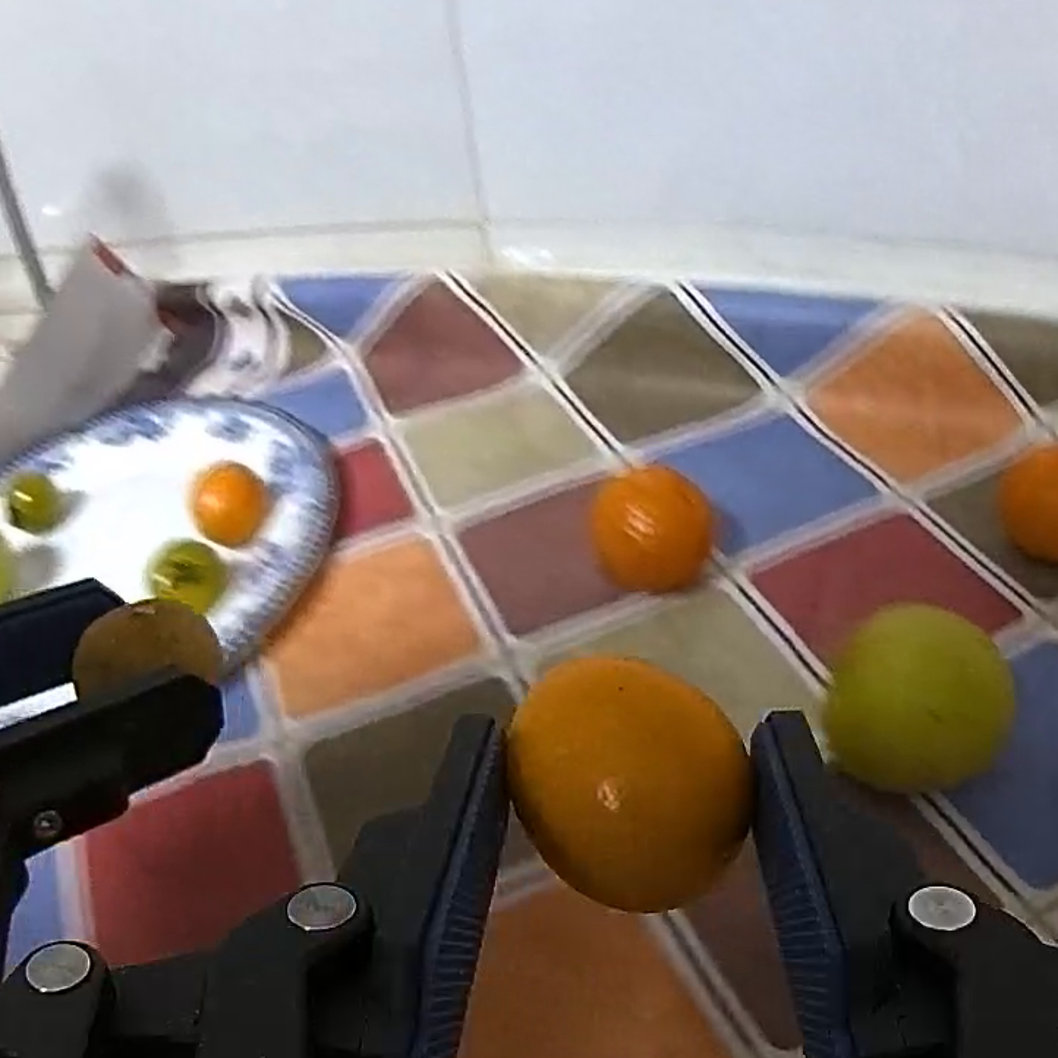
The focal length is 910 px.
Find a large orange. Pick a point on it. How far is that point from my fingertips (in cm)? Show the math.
Where the fingertips would meet: pixel (635, 742), depth ≈ 12.9 cm
Large orange: pixel (627, 765), depth ≈ 10.7 cm
Forward = object depth - fingertip depth = 10.7 - 12.9 = -2.2 cm
Right of the fingertips ≈ -0.1 cm
Down from the fingertips ≈ -0.3 cm
Distance = sqrt(forward^2 + right^2 + down^2) = sqrt((-2.2)^2 + (-0.1)^2 + (-0.3)^2) = 2.2 cm
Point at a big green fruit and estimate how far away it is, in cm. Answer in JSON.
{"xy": [920, 699], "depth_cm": 20.7}
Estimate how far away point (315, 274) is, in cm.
43.4
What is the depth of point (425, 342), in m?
0.42
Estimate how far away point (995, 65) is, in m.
0.31
